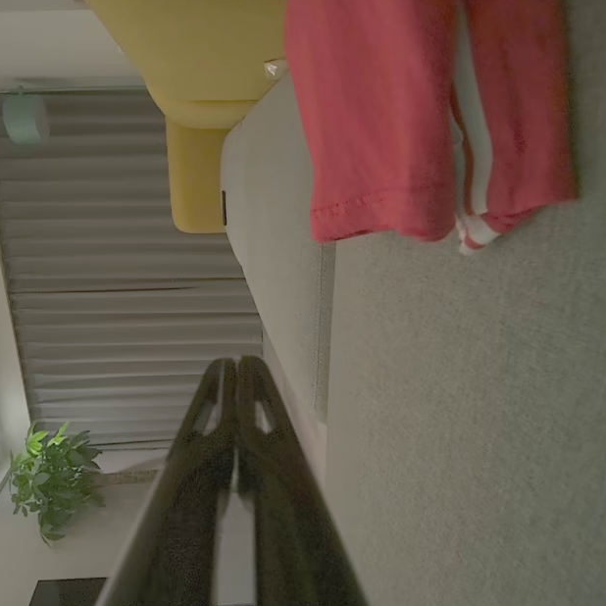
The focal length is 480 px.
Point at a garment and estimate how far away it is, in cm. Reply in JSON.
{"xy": [425, 38], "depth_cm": 14.9}
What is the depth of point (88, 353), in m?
4.211
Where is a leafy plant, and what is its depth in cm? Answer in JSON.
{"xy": [55, 470], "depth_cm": 352.9}
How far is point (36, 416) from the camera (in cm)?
442.6
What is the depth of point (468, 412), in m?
0.200
